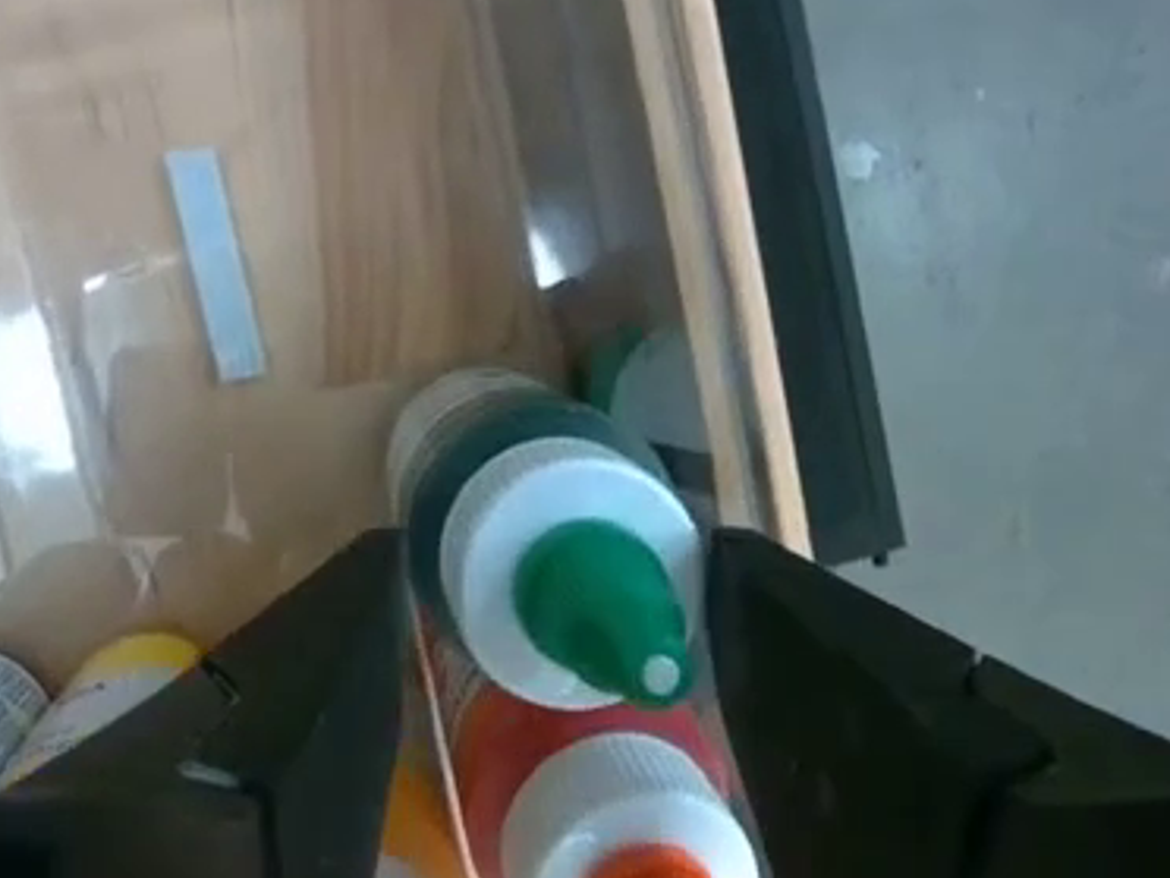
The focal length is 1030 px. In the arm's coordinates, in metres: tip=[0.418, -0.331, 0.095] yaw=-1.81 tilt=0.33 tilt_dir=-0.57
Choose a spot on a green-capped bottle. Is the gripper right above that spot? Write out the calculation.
Green-capped bottle: pixel (558, 571)
Where the gripper would land: (577, 588)
Error right in the image ~ -0.004 m
Error up in the image ~ 0.003 m
Image right, in the arm's axes = (cos(yaw), sin(yaw)) = (cos(-1.81), sin(-1.81)) = (-0.237, -0.972)
Image up, in the arm's axes = (-sin(yaw), cos(yaw)) = (0.972, -0.237)
Move = error right * image right + error up * image up = -0.004 * (-0.237, -0.972) + 0.003 * (0.972, -0.237) = (0.004, 0.003) m
New position = tip + move = (0.418, -0.331) + (0.004, 0.003) = (0.422, -0.328) m
Length of the move = sqrt(0.004**2 + 0.003**2) = 0.005 m
Lined up (within 0.02 m)? 0.005 < 0.02, so yes
